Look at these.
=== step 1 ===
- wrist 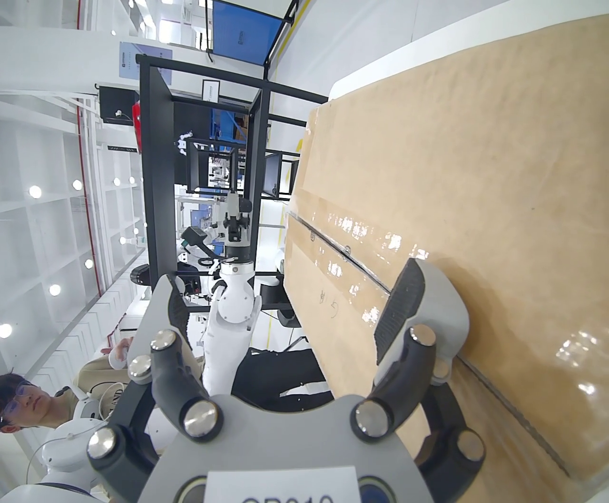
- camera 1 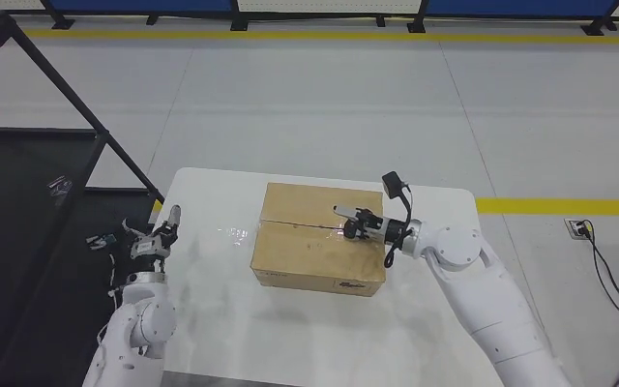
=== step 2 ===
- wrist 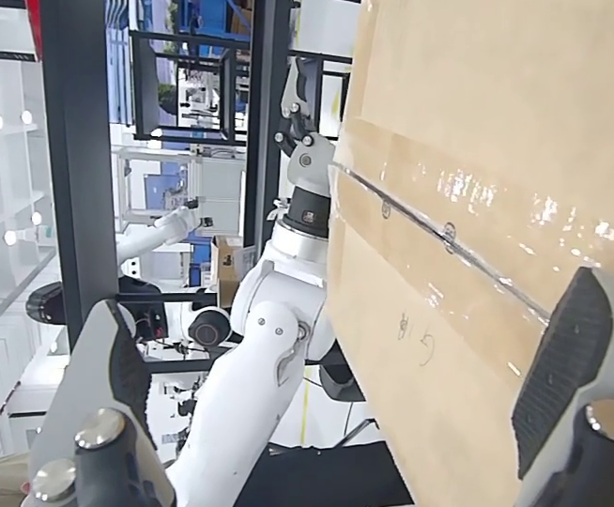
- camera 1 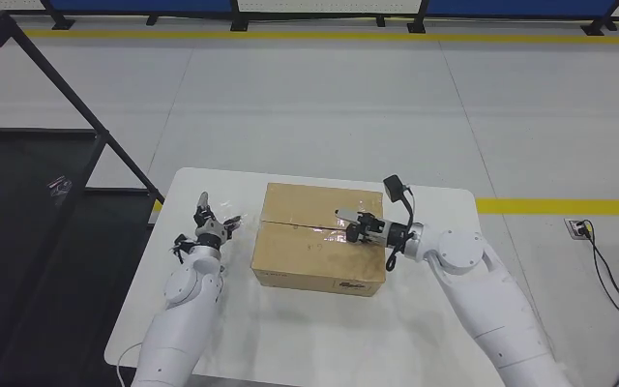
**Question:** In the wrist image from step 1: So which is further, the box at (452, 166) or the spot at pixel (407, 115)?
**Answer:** The spot at pixel (407, 115)

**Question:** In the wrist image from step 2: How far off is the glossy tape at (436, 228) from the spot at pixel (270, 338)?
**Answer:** 27.1 centimeters

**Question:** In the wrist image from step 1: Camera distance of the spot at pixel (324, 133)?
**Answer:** 23.1 centimeters

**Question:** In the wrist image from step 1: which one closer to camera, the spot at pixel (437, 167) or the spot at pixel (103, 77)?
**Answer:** The spot at pixel (437, 167)

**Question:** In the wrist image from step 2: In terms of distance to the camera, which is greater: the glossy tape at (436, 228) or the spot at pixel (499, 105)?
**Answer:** The glossy tape at (436, 228)

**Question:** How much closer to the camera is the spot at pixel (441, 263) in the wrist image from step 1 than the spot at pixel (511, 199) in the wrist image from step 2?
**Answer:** 3.2 centimeters

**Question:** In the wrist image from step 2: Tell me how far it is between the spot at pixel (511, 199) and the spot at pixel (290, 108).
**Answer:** 31.7 centimeters

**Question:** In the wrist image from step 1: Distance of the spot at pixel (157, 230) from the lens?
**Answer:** 70.3 centimeters

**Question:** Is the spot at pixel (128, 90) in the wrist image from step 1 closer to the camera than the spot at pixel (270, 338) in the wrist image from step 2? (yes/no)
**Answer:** No

